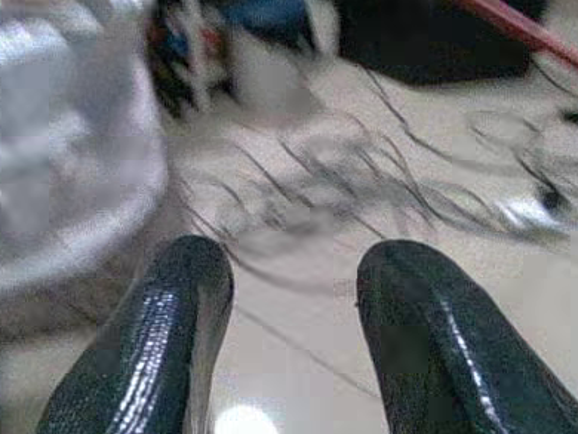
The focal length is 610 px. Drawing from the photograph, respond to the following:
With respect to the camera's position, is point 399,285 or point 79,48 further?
point 79,48

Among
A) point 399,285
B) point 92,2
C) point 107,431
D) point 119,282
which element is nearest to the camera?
point 107,431

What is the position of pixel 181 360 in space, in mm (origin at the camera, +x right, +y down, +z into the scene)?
(-12, 16, 67)

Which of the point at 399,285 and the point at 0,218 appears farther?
the point at 0,218

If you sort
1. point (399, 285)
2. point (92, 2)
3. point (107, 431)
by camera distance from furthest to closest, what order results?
point (92, 2), point (399, 285), point (107, 431)

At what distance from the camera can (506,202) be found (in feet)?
4.435

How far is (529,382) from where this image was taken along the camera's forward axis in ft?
0.214

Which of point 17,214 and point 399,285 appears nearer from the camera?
point 399,285

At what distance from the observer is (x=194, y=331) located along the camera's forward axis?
0.072 metres

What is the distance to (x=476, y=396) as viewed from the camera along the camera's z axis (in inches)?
2.52

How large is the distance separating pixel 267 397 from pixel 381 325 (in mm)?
914

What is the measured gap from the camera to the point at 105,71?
0.572 m

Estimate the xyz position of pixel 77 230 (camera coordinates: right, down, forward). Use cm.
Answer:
(-22.6, 1.4, 63.0)

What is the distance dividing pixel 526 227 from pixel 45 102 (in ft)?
3.365

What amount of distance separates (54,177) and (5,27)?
0.147 metres

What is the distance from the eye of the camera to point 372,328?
0.312 ft

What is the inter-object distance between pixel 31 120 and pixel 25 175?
0.055 meters

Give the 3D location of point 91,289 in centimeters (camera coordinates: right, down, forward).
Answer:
(-21.0, 7.7, 62.5)

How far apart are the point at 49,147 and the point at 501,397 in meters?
0.557

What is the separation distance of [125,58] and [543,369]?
58.4cm

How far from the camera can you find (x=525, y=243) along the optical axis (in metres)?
1.250

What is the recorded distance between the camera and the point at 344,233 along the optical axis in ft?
4.171

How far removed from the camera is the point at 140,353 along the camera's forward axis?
0.066m
